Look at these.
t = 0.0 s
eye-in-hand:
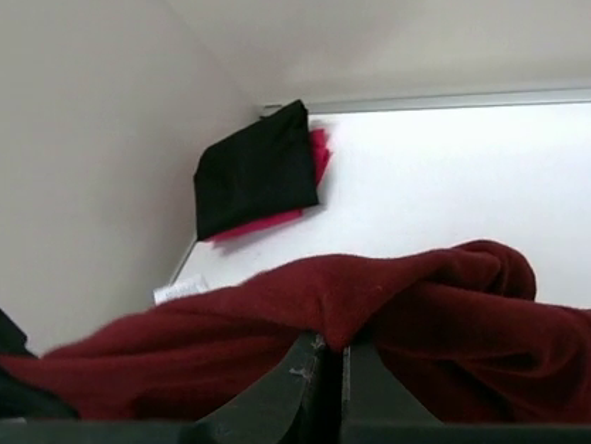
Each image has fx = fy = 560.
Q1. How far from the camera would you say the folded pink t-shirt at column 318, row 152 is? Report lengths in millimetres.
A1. 905

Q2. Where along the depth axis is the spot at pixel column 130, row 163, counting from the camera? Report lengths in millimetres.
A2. 951

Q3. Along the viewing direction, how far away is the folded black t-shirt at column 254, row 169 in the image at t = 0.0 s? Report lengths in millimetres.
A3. 896

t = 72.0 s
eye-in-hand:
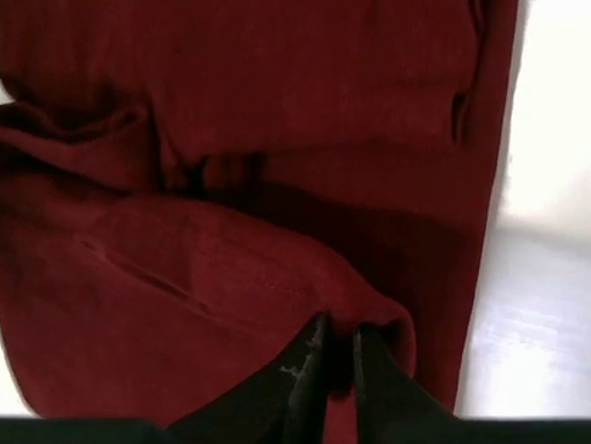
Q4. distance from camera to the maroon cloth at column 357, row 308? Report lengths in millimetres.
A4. 145

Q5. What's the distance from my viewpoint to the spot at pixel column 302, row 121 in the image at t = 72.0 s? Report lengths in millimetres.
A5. 173

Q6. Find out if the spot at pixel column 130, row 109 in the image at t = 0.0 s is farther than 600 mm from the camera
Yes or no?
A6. Yes.

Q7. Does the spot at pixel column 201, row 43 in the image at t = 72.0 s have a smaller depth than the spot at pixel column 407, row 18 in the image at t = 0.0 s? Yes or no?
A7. Yes.

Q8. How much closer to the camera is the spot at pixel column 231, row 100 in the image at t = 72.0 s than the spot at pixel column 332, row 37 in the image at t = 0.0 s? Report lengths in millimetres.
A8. 686

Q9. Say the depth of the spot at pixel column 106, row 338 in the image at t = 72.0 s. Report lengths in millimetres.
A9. 248

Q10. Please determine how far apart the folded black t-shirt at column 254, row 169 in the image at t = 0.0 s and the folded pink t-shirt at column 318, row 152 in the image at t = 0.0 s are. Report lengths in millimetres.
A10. 105

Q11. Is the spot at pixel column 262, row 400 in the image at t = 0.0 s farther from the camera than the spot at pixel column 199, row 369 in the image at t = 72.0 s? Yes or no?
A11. No.

